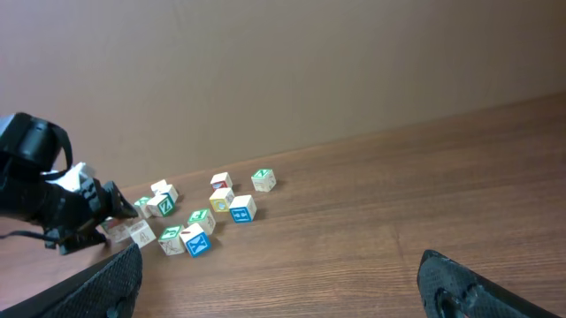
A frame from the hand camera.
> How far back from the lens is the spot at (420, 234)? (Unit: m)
0.330 m
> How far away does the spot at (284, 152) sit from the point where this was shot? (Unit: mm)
641 mm
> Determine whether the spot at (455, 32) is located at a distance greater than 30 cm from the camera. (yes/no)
yes
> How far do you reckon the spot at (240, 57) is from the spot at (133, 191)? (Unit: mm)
412 mm
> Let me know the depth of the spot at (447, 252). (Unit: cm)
30.0 cm
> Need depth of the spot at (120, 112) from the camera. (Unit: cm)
63.1 cm
